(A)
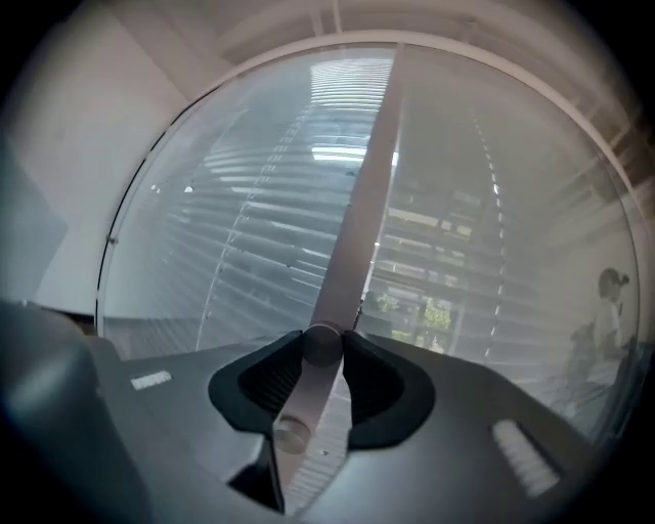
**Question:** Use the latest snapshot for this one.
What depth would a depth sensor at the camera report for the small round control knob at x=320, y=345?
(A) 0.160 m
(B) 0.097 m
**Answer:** (B)

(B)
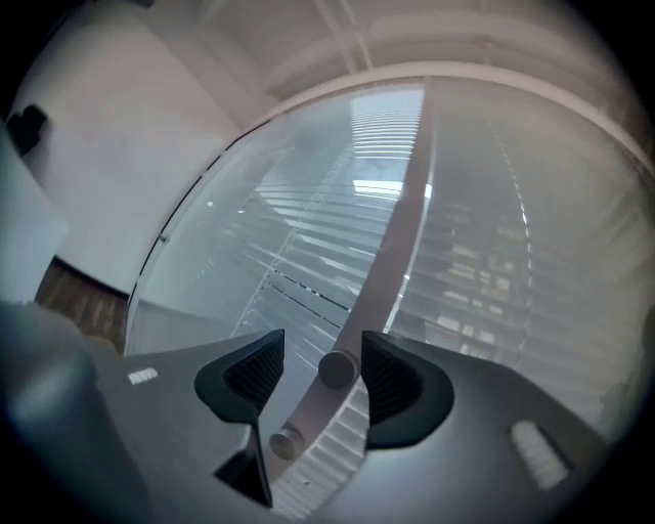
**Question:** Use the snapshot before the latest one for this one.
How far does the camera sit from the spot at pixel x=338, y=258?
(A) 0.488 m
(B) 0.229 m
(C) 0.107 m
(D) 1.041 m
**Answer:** (C)

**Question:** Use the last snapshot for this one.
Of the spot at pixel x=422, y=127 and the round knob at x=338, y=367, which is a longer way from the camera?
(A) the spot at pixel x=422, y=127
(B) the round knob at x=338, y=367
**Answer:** (A)

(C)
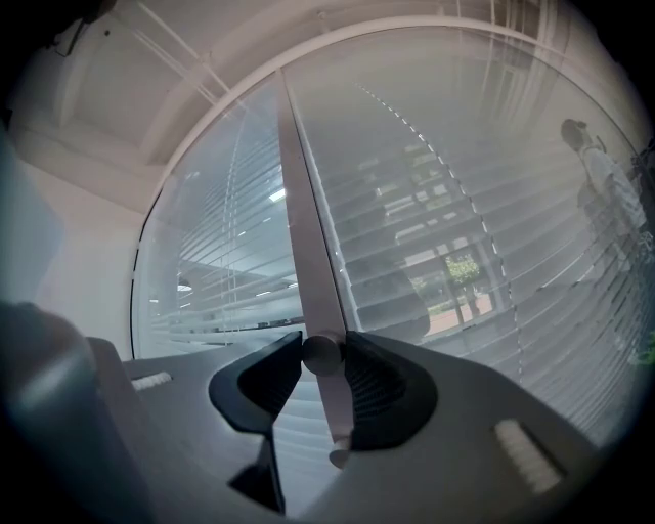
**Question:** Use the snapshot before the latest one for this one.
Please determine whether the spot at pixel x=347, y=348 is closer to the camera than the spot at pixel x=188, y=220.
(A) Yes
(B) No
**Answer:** (A)

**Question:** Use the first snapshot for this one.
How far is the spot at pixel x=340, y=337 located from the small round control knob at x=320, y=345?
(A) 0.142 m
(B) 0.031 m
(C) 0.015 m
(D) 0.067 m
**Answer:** (C)

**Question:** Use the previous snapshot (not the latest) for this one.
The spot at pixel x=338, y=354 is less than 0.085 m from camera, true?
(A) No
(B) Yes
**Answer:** (A)

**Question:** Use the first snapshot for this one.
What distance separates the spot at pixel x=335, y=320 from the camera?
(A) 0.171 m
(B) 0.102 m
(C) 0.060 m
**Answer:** (B)

